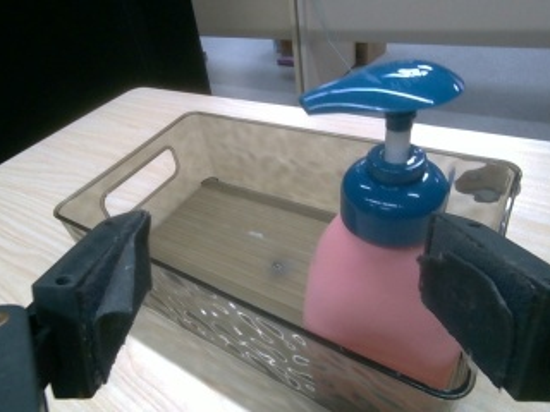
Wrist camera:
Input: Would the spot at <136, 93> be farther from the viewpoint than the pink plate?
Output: not in the image
